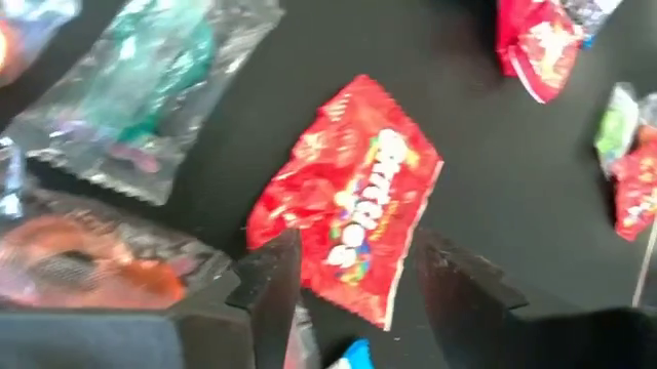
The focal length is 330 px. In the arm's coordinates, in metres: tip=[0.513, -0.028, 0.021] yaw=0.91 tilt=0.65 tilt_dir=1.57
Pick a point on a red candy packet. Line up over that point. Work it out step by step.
Red candy packet: pixel (539, 36)
Where the gripper would land: (339, 240)
Offset right in the image ≈ 0.112 m
Offset up in the image ≈ 0.099 m
Image right, in the arm's axes = (cos(yaw), sin(yaw)) = (cos(0.91), sin(0.91)) = (0.614, 0.790)
Image up, in the arm's axes = (-sin(yaw), cos(yaw)) = (-0.790, 0.614)
Move = offset right · image right + offset up · image up = 0.112 · (0.614, 0.790) + 0.099 · (-0.790, 0.614) = (-0.009, 0.149) m
Goal = tip + move = (0.513, -0.028) + (-0.009, 0.149) = (0.504, 0.121) m
Distance to move = √((-0.009)² + 0.149²) = 0.149 m
Lined up to begin with (within 0.02 m)? 0.149 ≥ 0.02, so no
